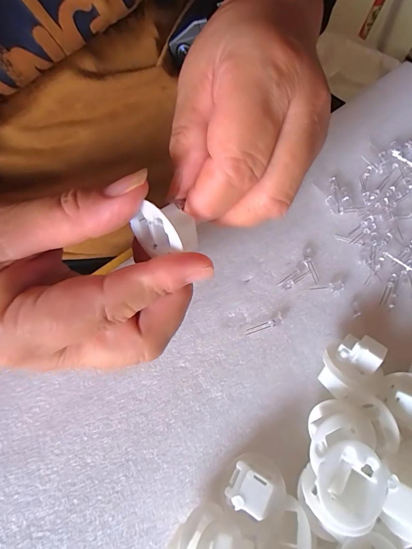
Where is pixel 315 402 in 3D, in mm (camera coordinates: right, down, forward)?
(65, 75, 197)

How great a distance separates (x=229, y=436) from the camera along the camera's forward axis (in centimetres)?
19.0

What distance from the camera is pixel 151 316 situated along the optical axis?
139mm

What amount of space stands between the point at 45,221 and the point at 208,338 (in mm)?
118

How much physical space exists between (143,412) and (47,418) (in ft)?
0.174

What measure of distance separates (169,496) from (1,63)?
22.9cm

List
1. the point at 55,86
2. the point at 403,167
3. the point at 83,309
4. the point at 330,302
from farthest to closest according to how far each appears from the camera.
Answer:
the point at 403,167
the point at 330,302
the point at 55,86
the point at 83,309

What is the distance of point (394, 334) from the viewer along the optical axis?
0.206m

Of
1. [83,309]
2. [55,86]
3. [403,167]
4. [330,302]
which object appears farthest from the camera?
[403,167]

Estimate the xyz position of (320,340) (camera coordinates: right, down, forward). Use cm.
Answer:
(7.2, 4.1, 20.8)

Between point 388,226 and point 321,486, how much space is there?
171 millimetres

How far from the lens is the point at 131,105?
200 mm

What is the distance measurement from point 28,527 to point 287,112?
0.750 feet

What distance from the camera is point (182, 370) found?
0.663 ft

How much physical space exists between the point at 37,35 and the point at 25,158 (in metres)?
0.073

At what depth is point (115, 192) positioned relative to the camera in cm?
12.6

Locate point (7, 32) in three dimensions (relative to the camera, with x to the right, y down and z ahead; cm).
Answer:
(-9.0, -11.0, 14.9)

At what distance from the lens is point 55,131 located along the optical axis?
19.8cm

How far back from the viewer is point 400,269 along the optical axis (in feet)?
0.721

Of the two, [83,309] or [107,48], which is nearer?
[83,309]

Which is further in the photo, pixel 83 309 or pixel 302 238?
pixel 302 238

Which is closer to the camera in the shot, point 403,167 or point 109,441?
point 109,441

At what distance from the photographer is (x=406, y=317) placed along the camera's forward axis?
8.33 inches
